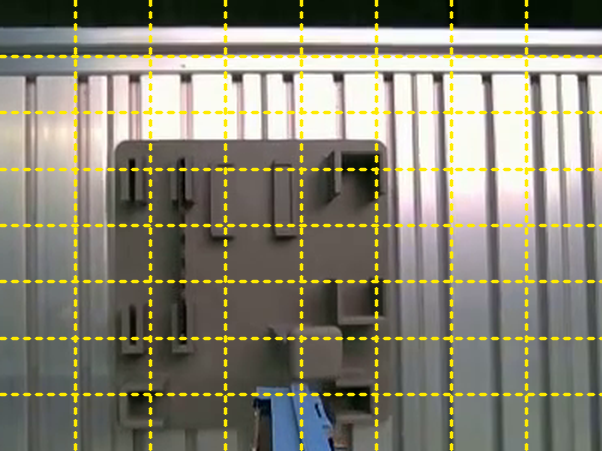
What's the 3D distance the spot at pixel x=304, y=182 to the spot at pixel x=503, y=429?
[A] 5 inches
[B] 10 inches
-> [B] 10 inches
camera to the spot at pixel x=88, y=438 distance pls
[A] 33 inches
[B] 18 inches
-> [B] 18 inches
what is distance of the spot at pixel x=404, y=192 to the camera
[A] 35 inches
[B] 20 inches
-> [B] 20 inches
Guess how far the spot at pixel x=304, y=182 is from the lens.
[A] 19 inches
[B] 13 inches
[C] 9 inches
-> [A] 19 inches
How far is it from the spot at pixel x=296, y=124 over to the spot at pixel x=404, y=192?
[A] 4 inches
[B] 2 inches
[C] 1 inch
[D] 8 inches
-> [A] 4 inches
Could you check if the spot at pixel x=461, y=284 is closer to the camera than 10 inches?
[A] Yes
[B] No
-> [B] No
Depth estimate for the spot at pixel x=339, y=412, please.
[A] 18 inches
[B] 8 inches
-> [A] 18 inches
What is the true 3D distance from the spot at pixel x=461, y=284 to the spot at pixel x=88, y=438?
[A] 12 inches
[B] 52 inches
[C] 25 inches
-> [A] 12 inches
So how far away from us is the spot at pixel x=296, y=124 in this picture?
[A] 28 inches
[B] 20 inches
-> [B] 20 inches
